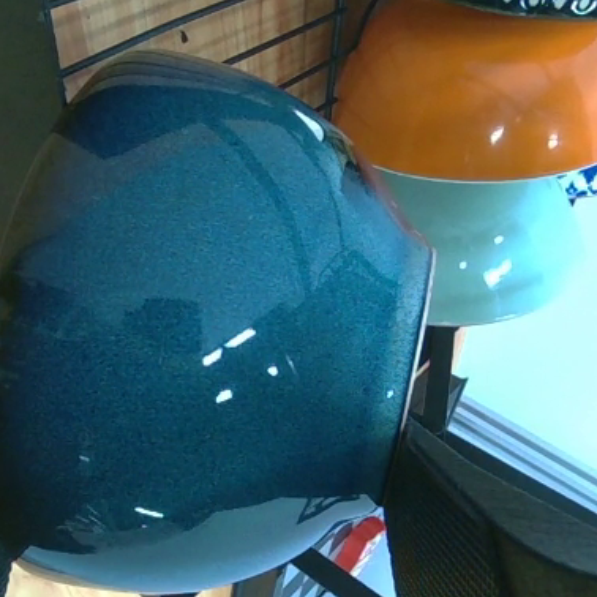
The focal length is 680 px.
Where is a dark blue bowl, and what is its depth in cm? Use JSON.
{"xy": [215, 270], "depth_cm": 9.5}
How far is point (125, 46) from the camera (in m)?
0.210
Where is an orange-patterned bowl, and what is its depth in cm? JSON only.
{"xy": [485, 97], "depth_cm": 22.6}
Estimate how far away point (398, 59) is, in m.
0.240
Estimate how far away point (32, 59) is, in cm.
12.4
